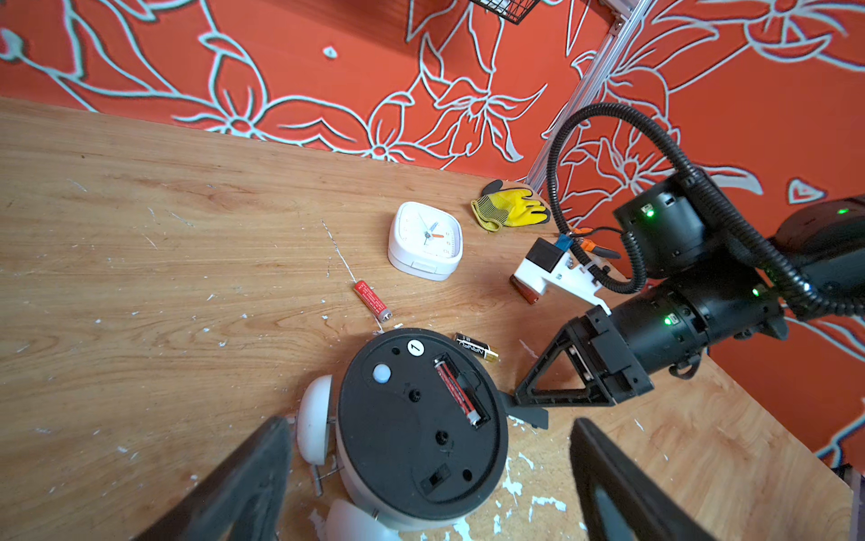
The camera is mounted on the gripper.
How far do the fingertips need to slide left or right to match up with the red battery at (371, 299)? Left 2.7 in.
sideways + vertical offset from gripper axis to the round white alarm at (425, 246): Left 0.6 in, down 2.6 in.
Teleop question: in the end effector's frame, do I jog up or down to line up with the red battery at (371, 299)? Down.
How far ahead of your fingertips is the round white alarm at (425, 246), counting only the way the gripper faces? 11.1 in.
